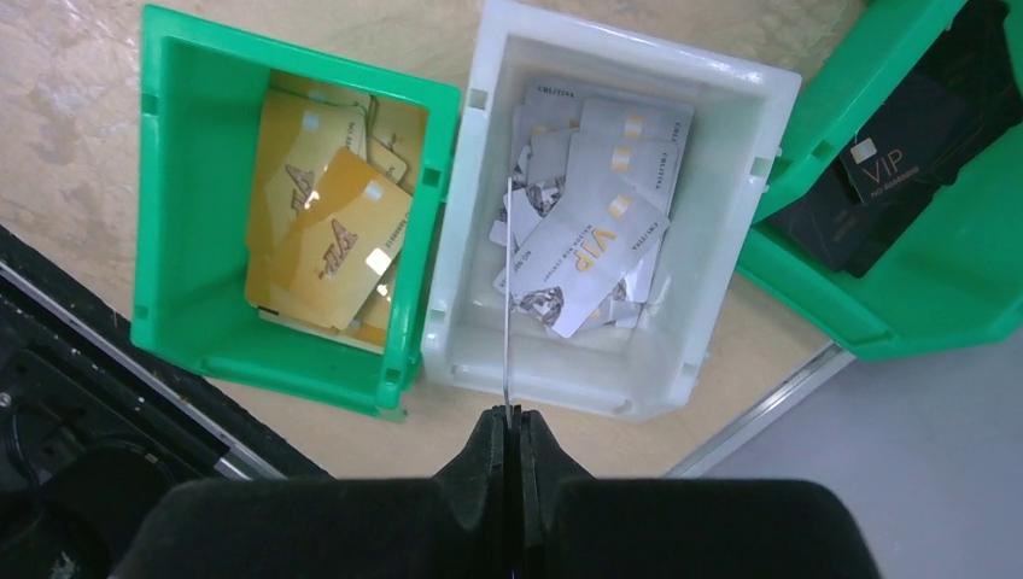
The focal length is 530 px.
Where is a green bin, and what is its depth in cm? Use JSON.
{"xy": [200, 107], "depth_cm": 21.9}
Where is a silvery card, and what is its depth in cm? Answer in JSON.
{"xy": [602, 228], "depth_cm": 27.5}
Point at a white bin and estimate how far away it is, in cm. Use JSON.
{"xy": [619, 373], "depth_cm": 29.2}
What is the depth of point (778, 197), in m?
0.211
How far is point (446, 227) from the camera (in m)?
0.212
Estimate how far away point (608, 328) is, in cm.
30.6
